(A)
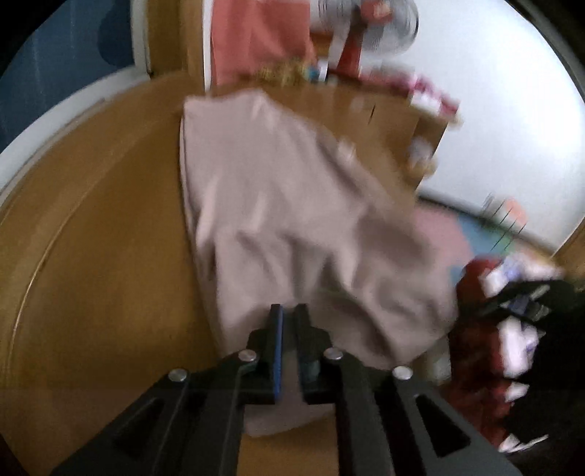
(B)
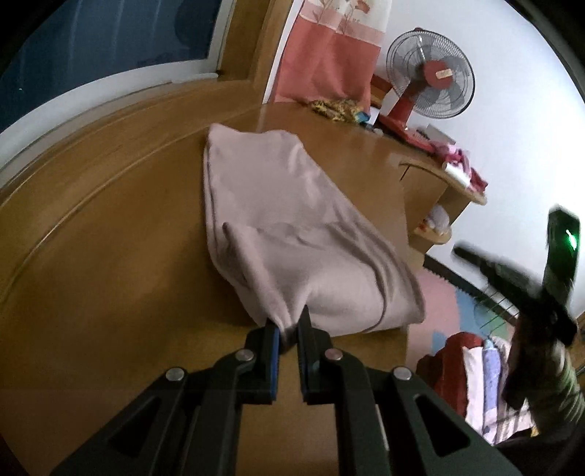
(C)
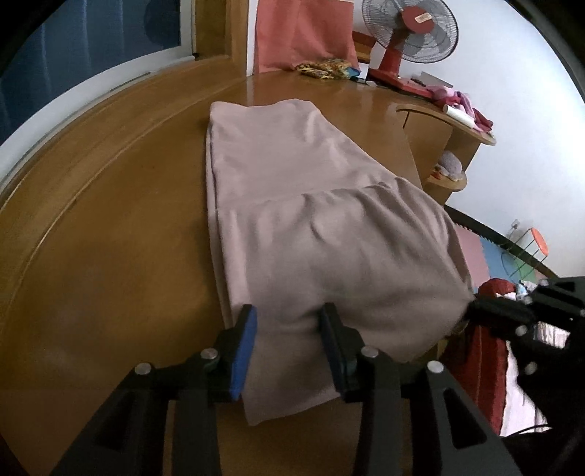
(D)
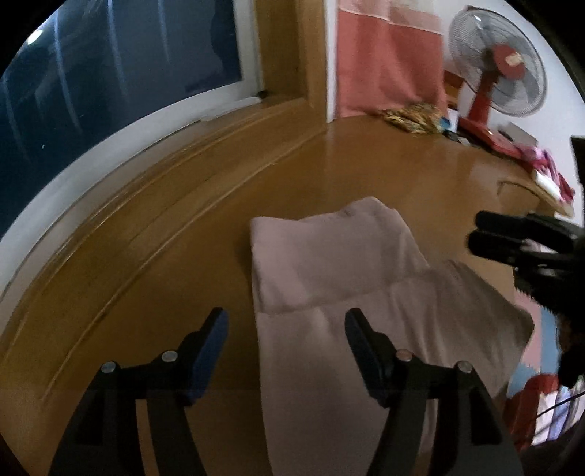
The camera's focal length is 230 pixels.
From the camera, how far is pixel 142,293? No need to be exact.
It's roughly 21 cm from the lens.
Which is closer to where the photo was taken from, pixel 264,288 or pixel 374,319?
Pixel 374,319 is closer to the camera.
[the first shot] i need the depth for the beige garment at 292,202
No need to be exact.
That's 21 cm.
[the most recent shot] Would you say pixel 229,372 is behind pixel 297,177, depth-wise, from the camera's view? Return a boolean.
false
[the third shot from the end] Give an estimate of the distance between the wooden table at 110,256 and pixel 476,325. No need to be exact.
Approximately 212 cm.
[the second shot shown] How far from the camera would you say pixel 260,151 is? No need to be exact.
35 cm or so.
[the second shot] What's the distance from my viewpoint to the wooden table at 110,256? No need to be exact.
I'd say 17 cm.
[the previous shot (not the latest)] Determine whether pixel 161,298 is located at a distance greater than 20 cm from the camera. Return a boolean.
false
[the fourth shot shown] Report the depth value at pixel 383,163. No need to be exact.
About 35 cm from the camera.
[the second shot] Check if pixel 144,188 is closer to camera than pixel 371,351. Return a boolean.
false
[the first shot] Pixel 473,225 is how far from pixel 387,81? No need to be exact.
Just about 147 cm.
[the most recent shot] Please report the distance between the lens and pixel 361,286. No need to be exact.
Roughly 19 cm.
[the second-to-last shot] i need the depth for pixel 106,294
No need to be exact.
14 cm, roughly.
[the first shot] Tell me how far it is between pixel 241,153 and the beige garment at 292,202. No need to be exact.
roughly 12 cm
